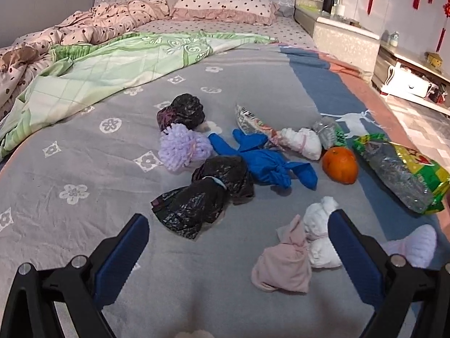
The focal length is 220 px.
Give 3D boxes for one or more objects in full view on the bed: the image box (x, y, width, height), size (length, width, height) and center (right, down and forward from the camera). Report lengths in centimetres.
pink cloth bundle: [251, 215, 61, 78]; [7.5, 5.2, 4.5]; [6.2, 8.2, 19.3] cm
black plastic bag: [151, 156, 103, 83]; [11.5, 6.0, 3.1]; [-2.2, 3.0, 25.2] cm

